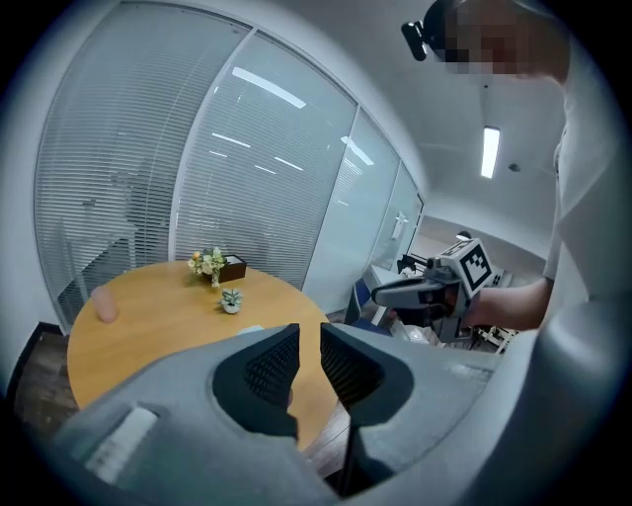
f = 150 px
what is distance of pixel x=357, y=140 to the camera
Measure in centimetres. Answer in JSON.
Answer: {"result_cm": 129.6}
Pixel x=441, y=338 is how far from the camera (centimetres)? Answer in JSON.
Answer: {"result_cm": 17.2}
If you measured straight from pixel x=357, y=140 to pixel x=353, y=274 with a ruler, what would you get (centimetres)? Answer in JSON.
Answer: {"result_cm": 167.3}
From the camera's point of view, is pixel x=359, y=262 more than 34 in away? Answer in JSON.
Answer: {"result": true}
